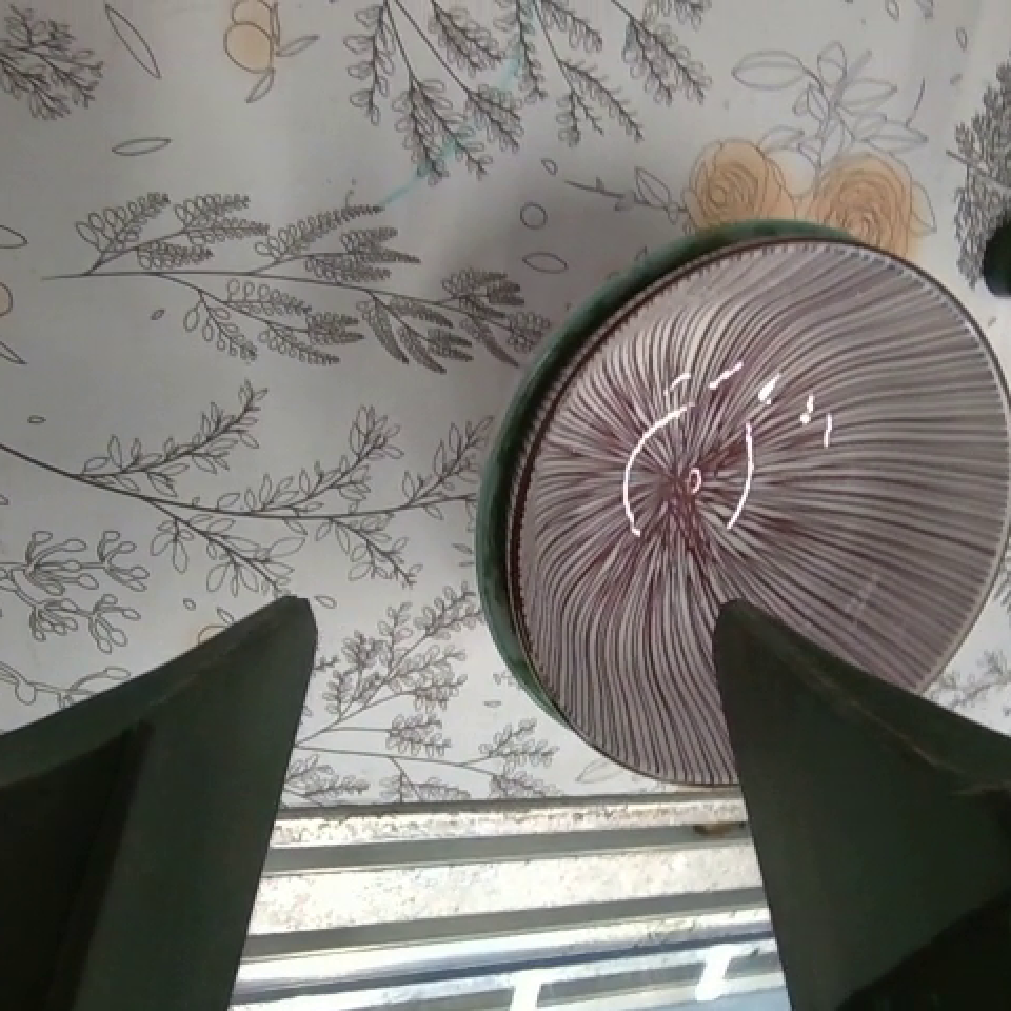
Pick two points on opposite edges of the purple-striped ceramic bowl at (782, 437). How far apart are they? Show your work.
True size ≈ 11.1 cm
Edge pixels: (511, 619), (1002, 381)
Apparent size = √((1002 - 511)² + (619 - 381)²) = 546 px
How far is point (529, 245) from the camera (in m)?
0.197
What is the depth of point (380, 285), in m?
0.189
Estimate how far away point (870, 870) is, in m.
0.085
